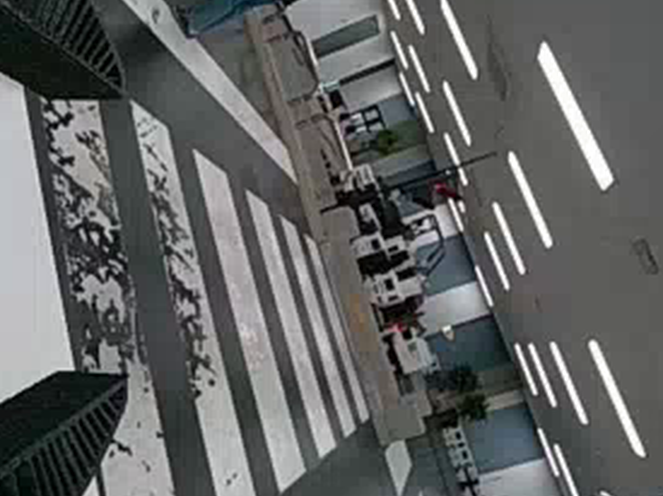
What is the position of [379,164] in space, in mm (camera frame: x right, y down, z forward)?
(1406, -2459, 15401)

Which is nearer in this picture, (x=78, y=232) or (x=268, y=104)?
(x=78, y=232)

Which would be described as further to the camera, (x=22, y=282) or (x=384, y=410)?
(x=384, y=410)

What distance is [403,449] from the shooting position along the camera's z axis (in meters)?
7.778

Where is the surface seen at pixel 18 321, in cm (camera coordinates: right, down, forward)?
(-34.9, 8.2, 57.3)

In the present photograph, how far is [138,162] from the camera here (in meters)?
2.668

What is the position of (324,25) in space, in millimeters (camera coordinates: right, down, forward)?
(-193, -5754, 13298)

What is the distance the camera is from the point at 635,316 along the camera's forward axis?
4.372 m

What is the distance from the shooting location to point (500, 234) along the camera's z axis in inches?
356.47

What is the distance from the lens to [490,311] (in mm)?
14271

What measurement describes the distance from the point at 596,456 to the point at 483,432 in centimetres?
620.7

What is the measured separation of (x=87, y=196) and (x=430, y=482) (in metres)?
8.859

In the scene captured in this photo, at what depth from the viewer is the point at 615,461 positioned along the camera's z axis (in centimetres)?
675.9

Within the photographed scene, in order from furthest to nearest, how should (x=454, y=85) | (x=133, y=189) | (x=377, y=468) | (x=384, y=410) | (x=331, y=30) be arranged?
(x=331, y=30)
(x=454, y=85)
(x=384, y=410)
(x=377, y=468)
(x=133, y=189)

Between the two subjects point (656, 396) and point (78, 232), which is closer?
point (78, 232)

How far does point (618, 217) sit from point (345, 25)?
1136.5 centimetres

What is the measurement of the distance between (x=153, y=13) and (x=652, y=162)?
346.0 cm

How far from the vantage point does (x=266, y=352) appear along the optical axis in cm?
355.6

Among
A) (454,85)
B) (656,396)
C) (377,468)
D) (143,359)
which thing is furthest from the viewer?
(454,85)

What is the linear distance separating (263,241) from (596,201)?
2.763m

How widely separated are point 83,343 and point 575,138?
156.91 inches

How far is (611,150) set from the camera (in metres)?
3.693

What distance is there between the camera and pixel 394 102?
1535.1 cm
